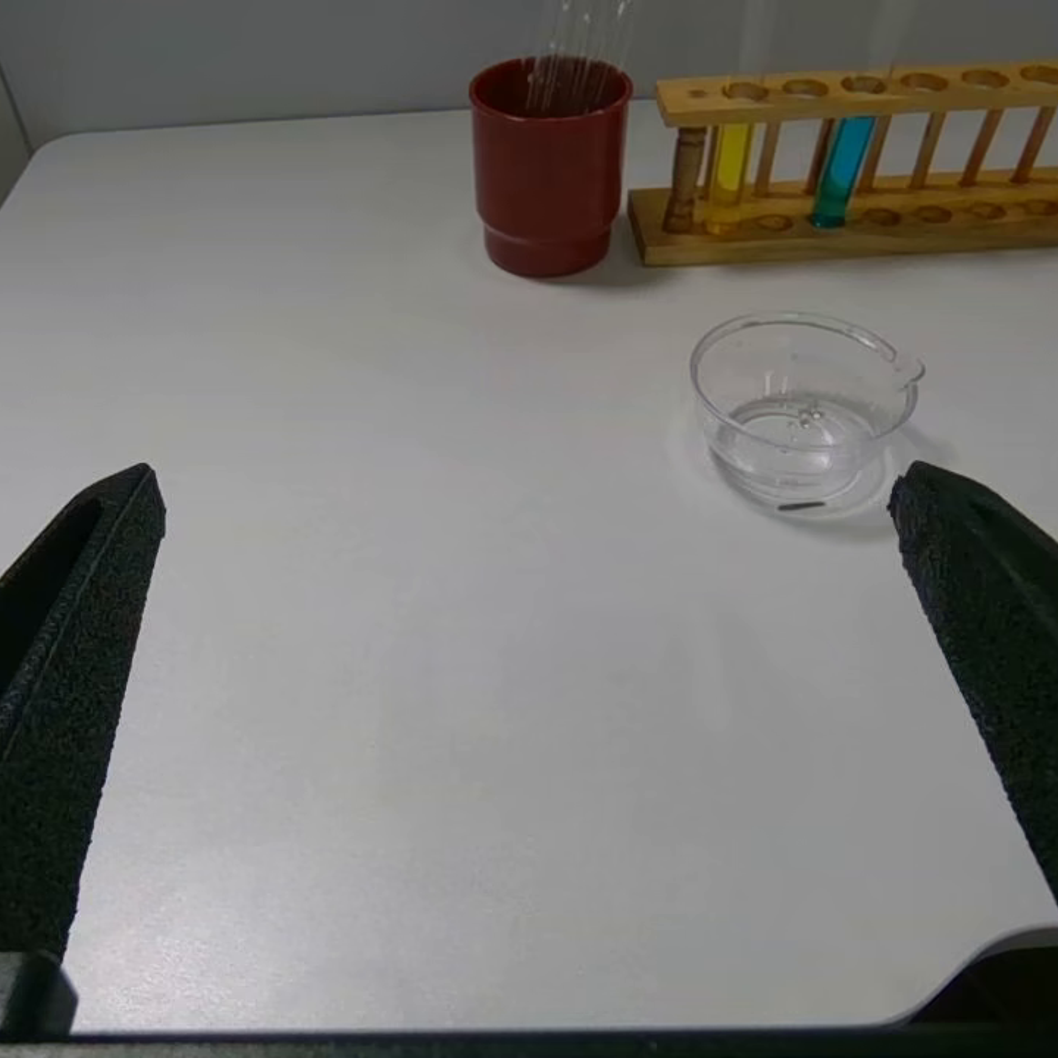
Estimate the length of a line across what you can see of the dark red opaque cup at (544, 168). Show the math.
Real size ≈ 7.4 cm
Edges: (475, 168), (622, 168)
Size in pixels = 622 − 475 = 147 px
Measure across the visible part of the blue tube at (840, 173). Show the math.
Real size ≈ 5.7 cm
Edges: (824, 227), (858, 118)
Size in pixels = √((858 − 824)² + (227 − 118)²) = 114 px
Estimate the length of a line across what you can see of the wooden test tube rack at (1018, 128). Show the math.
Real size ≈ 9.2 cm
Edges: (1015, 63), (1025, 245)
Size in pixels = √((1025 − 1015)² + (245 − 63)²) = 182 px
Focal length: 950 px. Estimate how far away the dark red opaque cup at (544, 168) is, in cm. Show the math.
Distance = focal length × real size ÷ size in pixels = 950 × 7.4 ÷ 147 = 47.8 cm
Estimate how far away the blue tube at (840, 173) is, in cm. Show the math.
Distance = focal length × real size ÷ size in pixels = 950 × 5.7 ÷ 114 = 47.5 cm
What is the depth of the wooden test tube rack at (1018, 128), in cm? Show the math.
Distance = focal length × real size ÷ size in pixels = 950 × 9.2 ÷ 182 = 48.0 cm
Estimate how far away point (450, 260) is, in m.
0.517
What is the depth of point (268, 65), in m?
0.647
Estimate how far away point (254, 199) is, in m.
0.573
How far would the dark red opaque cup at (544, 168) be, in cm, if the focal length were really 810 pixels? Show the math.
Distance = focal length × real size ÷ size in pixels = 810 × 7.4 ÷ 147 = 40.8 cm
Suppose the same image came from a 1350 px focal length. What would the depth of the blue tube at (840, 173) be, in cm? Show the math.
Distance = focal length × real size ÷ size in pixels = 1350 × 5.7 ÷ 114 = 67.5 cm
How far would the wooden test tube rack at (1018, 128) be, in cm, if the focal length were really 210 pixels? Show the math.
Distance = focal length × real size ÷ size in pixels = 210 × 9.2 ÷ 182 = 10.6 cm
